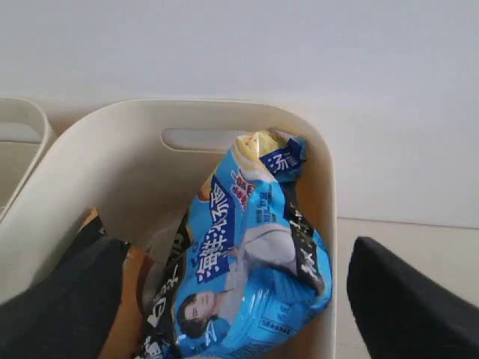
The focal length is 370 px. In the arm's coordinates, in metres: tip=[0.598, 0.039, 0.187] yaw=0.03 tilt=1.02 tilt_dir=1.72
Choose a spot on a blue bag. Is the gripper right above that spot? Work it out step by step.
Blue bag: pixel (247, 284)
Going straight down, the gripper lands at: (253, 302)
Error right in the picture ≈ -0.003 m
Error up in the picture ≈ 0.008 m
Picture right, in the arm's axes = (cos(yaw), sin(yaw)) = (cos(0.03), sin(0.03)) = (1.000, 0.030)
Picture up, in the arm's axes = (-sin(yaw), cos(yaw)) = (-0.030, 1.000)
Move = error right × picture right + error up × picture up = -0.003 × (1.000, 0.030) + 0.008 × (-0.030, 1.000) = (-0.003, 0.008) m
New position = tip + move = (0.598, 0.039) + (-0.003, 0.008) = (0.595, 0.047) m
Distance to move = √((-0.003)² + 0.008²) = 0.009 m
Lined up (within 0.02 m)? 0.009 < 0.02, so yes
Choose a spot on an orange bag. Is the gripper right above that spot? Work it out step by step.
Orange bag: pixel (133, 300)
Going straight down, the gripper lands at: (253, 302)
Error right in the picture ≈ -0.084 m
Error up in the picture ≈ 0.026 m
Picture right, in the arm's axes = (cos(yaw), sin(yaw)) = (cos(0.03), sin(0.03)) = (1.000, 0.030)
Picture up, in the arm's axes = (-sin(yaw), cos(yaw)) = (-0.030, 1.000)
Move = error right × picture right + error up × picture up = -0.084 × (1.000, 0.030) + 0.026 × (-0.030, 1.000) = (-0.085, 0.023) m
New position = tip + move = (0.598, 0.039) + (-0.085, 0.023) = (0.513, 0.062) m
Distance to move = √((-0.085)² + 0.023²) = 0.088 m
Lined up (within 0.02 m)? 0.088 ≥ 0.02, so no
